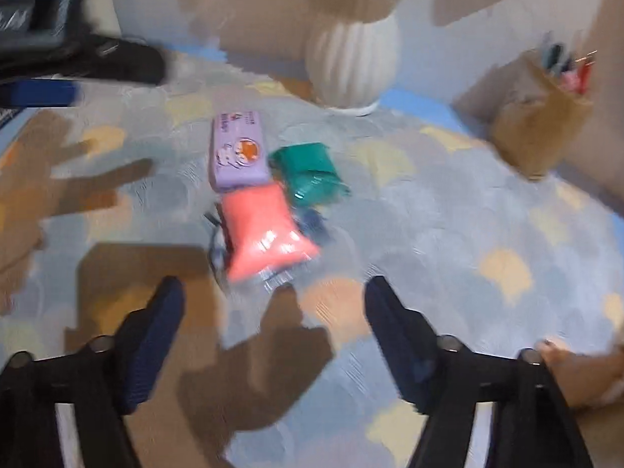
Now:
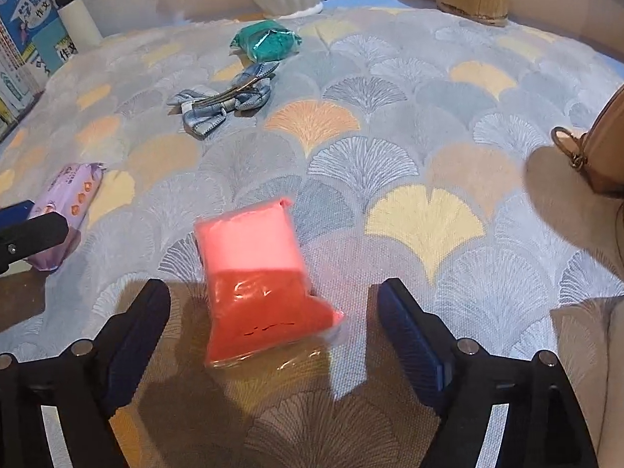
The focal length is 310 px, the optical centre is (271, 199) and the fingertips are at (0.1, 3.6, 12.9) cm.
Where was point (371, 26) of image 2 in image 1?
[425, 168]
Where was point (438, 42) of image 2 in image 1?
[482, 211]
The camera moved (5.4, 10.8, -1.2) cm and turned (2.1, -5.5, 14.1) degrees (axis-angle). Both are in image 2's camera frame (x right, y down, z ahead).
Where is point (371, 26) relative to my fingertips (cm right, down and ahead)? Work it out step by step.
In image 1: (425, 168)
Lens distortion: too large to triangulate
Depth ≈ 24.8 cm
Right of the camera ≈ 9.5 cm
Down from the camera ≈ -16.3 cm
Offset = (right, down, depth) - fingertips = (9.5, -16.3, 24.8) - (0.1, 3.6, 12.9) = (9.4, -19.9, 11.9) cm
If I closed now, would that point be between the fingertips? no
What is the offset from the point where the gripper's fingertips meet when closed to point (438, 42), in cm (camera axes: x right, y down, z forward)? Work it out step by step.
In image 1: (482, 211)
Lens distortion: too large to triangulate
Depth ≈ 21.8 cm
Right of the camera ≈ 14.7 cm
Down from the camera ≈ -13.9 cm
Offset = (right, down, depth) - fingertips = (14.7, -13.9, 21.8) - (0.1, 3.6, 12.9) = (14.6, -17.5, 8.9) cm
If I closed now, would that point be between the fingertips? no
